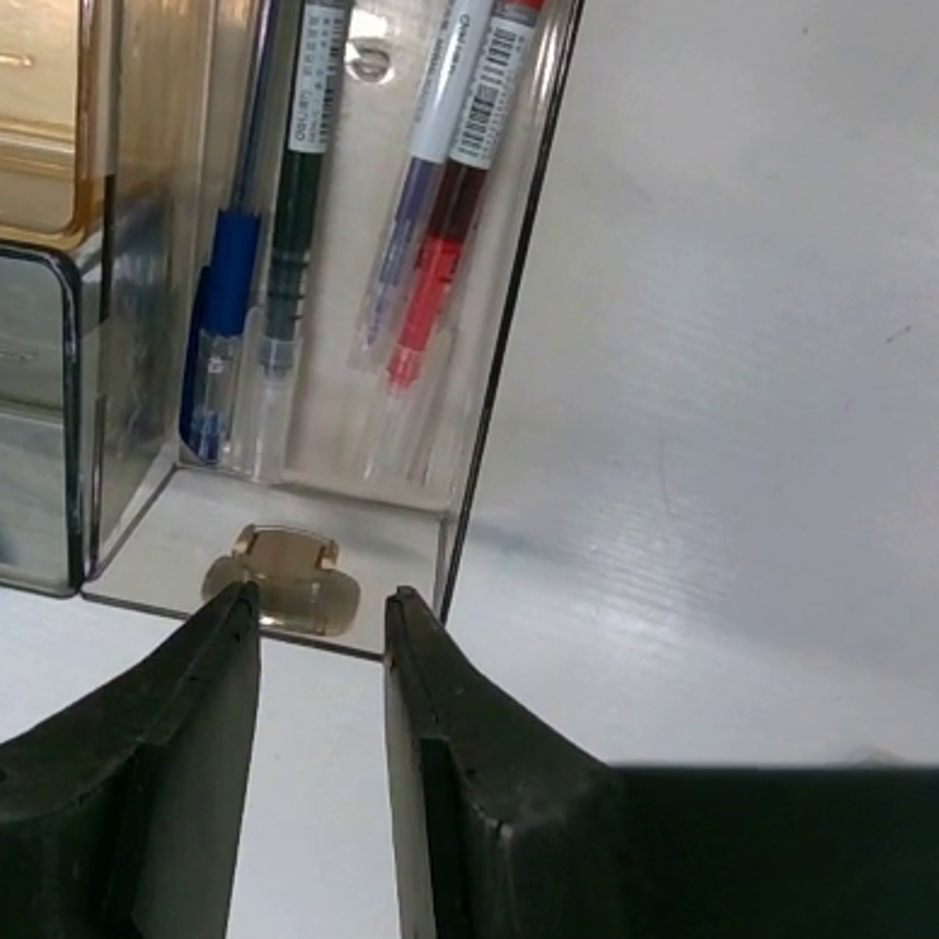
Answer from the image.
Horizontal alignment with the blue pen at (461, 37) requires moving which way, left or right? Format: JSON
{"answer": "right"}
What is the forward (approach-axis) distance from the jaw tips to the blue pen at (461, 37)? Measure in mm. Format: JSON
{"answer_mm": 120}
